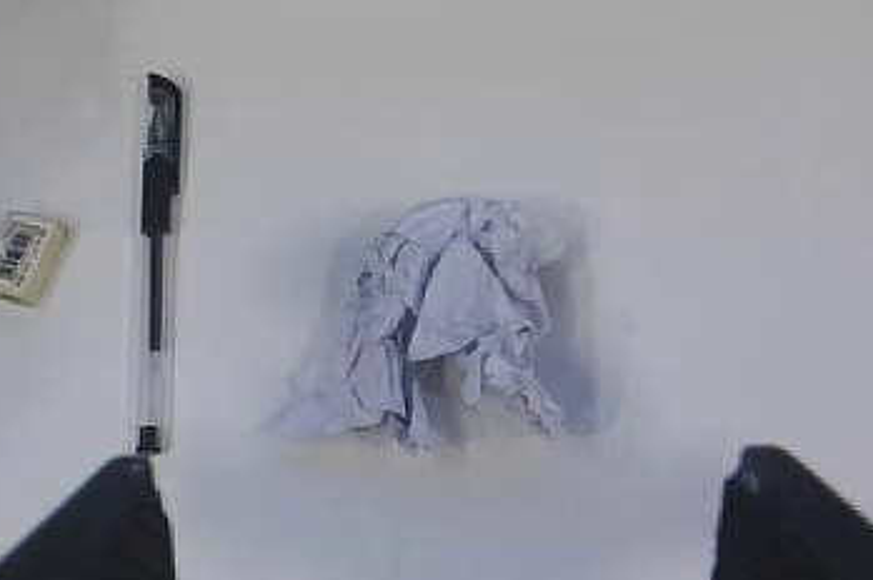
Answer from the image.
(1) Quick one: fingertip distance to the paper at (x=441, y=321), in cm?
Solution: 26.4 cm.
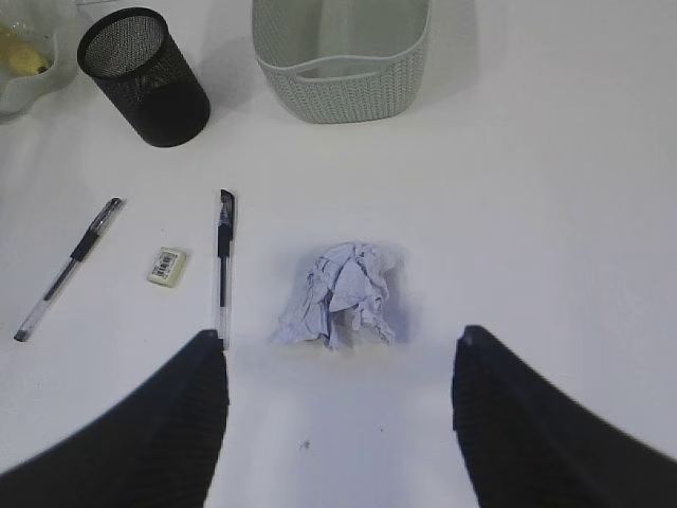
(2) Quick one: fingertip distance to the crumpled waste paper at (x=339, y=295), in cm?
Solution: 26.7 cm.
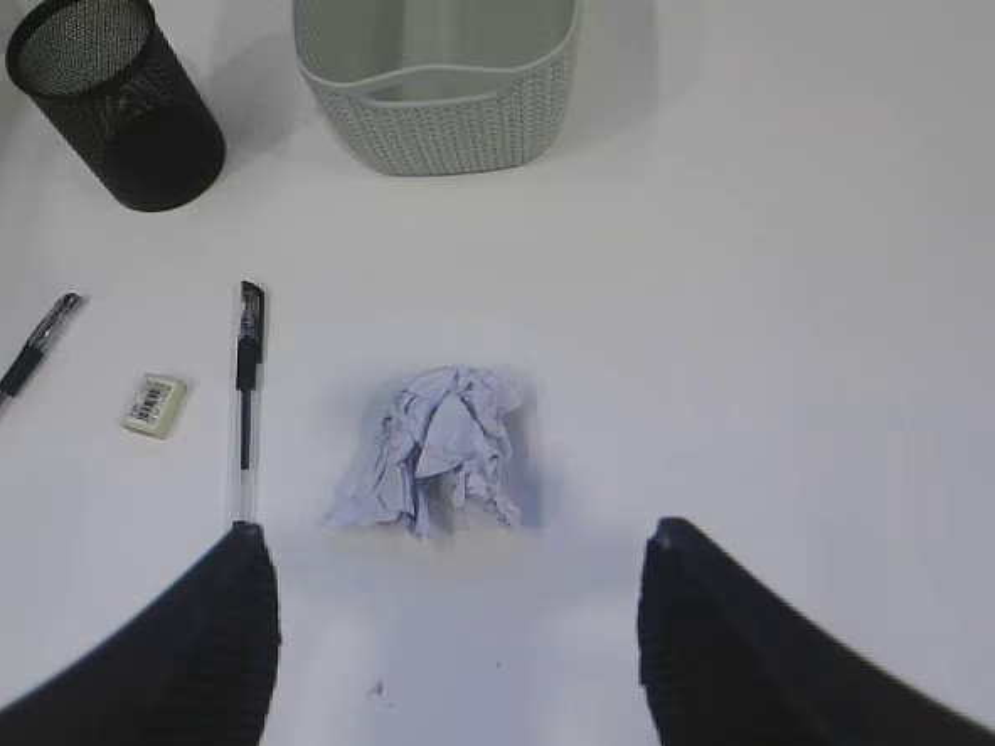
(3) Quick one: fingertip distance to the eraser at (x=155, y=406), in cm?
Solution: 36.5 cm.
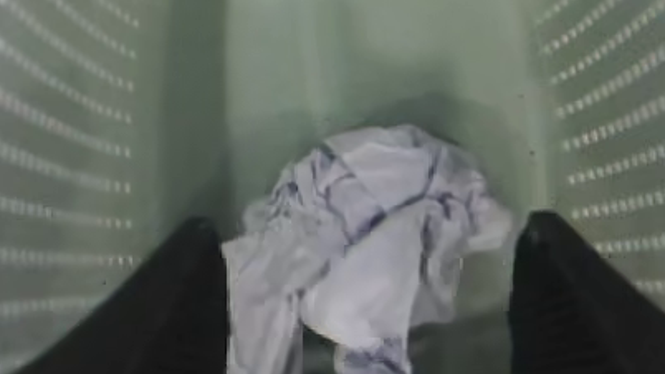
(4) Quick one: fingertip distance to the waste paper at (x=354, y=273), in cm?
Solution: 8.4 cm.
